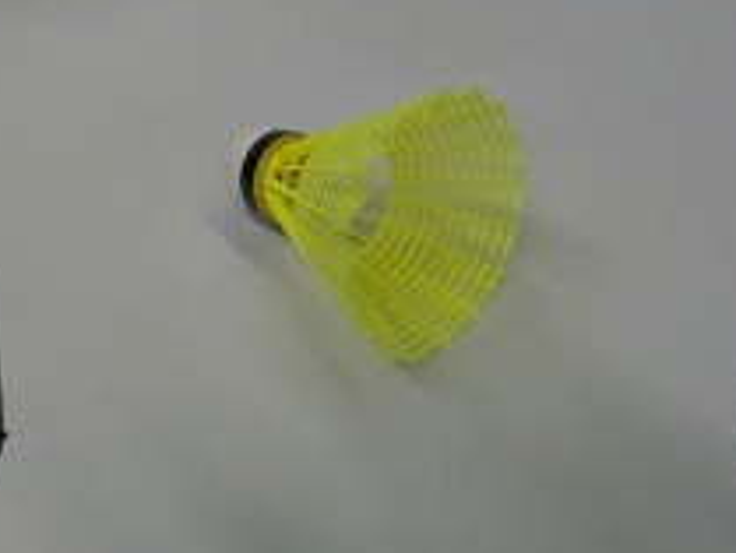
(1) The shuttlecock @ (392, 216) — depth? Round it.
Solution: Around 22 cm
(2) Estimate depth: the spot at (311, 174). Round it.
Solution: Around 18 cm
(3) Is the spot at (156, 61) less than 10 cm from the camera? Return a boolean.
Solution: False
